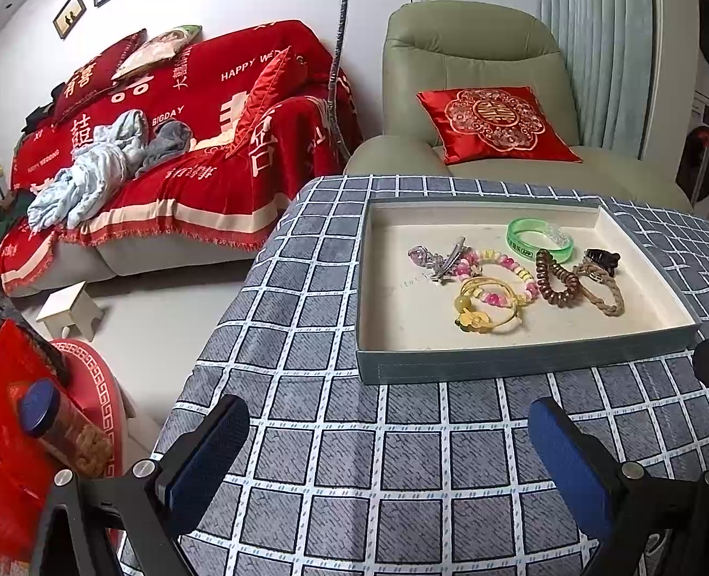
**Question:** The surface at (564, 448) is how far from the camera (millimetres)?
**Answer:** That's 68 millimetres.

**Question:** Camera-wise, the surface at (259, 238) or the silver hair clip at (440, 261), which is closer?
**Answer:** I'd say the silver hair clip at (440, 261).

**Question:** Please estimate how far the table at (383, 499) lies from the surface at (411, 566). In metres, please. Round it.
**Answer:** The distance is about 0.04 metres.

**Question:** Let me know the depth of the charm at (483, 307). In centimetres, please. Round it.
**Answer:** Estimated at 25 centimetres.

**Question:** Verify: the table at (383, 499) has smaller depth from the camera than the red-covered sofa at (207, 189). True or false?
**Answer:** true

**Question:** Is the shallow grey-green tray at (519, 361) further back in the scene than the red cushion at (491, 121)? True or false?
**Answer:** false

